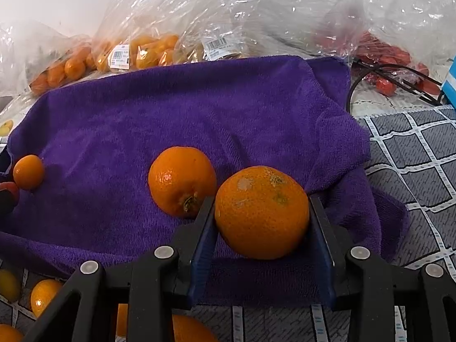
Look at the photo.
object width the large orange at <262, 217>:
4 centimetres
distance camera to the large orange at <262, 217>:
9 centimetres
